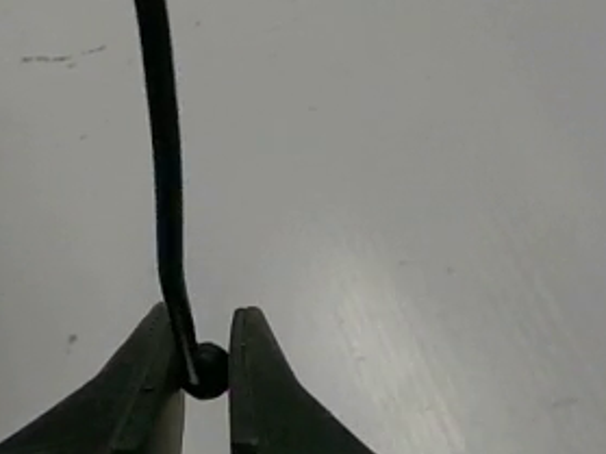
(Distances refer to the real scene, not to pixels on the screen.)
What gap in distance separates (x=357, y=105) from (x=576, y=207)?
0.293ft

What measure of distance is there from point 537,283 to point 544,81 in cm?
8.3

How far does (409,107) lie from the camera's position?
0.322 m

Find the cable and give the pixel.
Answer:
(144, 29)

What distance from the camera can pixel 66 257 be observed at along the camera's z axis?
316 mm

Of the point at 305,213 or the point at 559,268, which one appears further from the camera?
the point at 305,213

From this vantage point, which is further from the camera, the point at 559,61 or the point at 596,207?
the point at 559,61

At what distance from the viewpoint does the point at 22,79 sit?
36.9 cm

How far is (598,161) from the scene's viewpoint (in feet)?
0.971

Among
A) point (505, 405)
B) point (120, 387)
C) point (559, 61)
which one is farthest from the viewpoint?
point (559, 61)

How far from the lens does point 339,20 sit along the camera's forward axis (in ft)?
1.154

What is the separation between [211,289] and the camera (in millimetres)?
298

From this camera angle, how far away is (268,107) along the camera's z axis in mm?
335

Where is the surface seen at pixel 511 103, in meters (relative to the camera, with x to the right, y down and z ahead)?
(0.075, -0.045, 0.315)

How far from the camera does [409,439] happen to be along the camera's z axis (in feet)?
0.849

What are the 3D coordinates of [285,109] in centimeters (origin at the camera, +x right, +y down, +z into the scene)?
(-0.7, -4.6, 33.3)

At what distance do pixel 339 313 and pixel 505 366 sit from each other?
0.179 ft

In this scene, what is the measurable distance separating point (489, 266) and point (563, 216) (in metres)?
0.030
